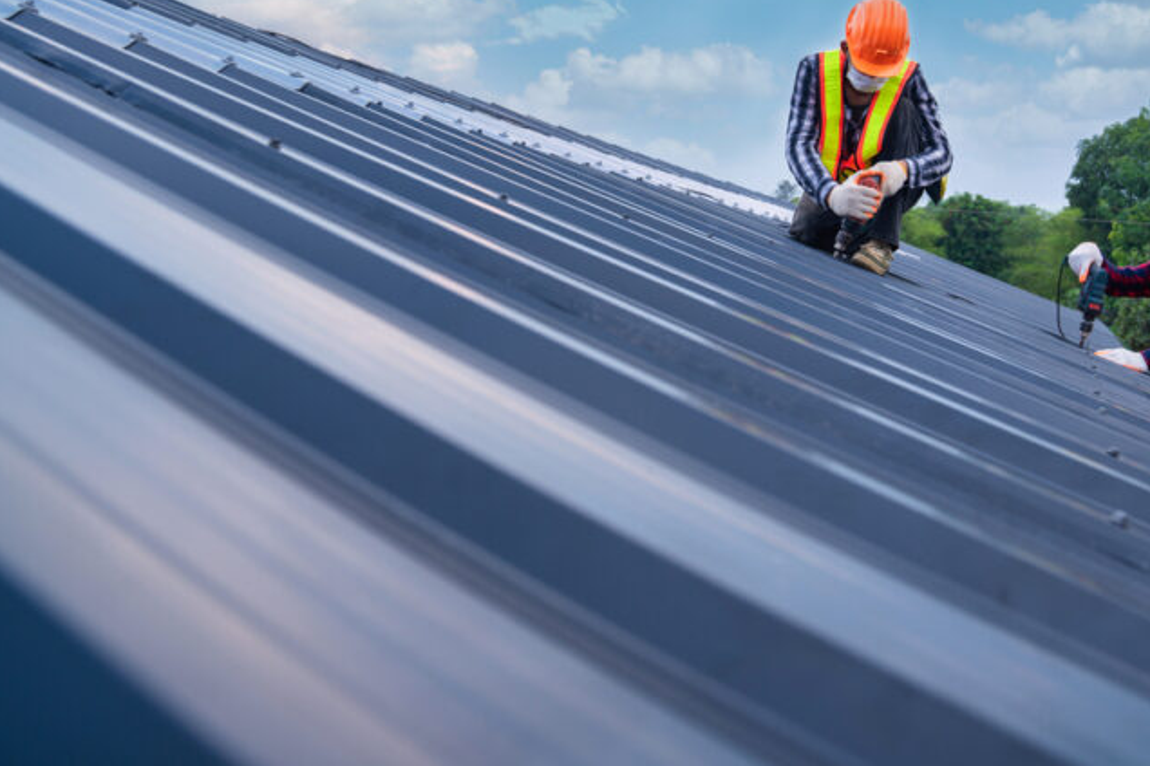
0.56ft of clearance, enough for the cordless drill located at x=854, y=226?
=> Yes.
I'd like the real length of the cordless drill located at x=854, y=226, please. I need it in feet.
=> 1.0ft, roughly.
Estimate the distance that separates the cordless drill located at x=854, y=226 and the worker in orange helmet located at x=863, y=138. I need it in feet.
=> approx 1.0ft
